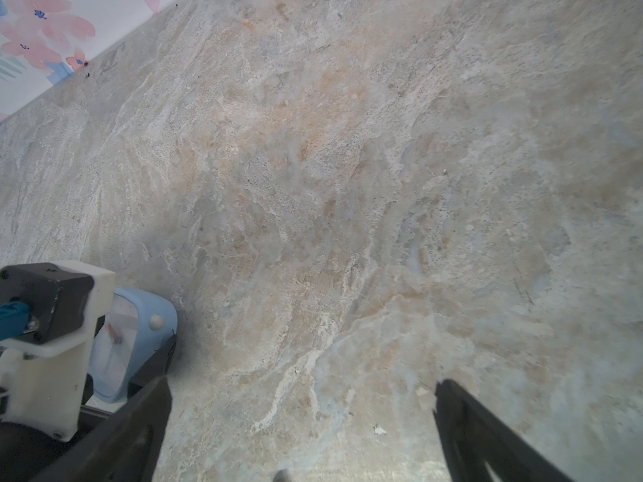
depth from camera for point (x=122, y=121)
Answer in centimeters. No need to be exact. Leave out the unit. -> 36
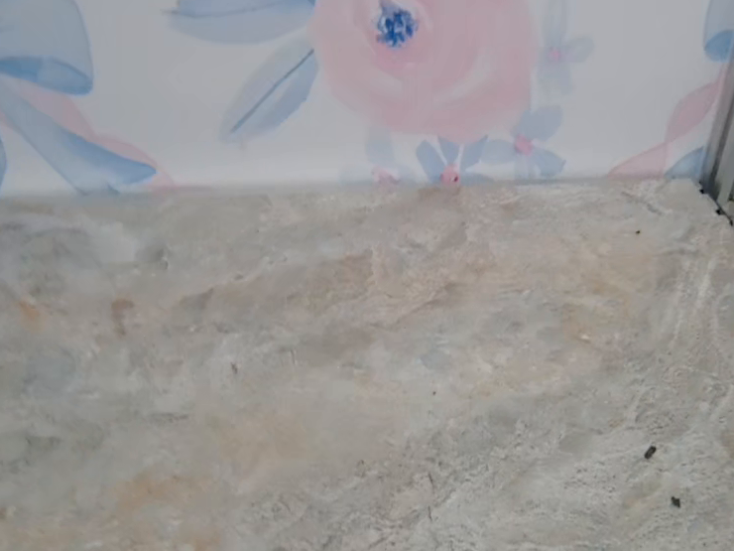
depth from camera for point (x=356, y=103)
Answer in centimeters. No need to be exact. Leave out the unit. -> 49
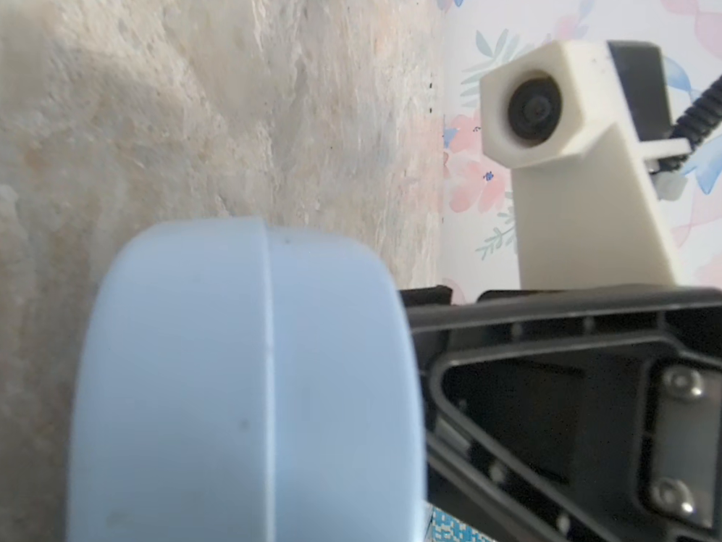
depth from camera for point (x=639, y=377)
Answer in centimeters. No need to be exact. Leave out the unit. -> 12
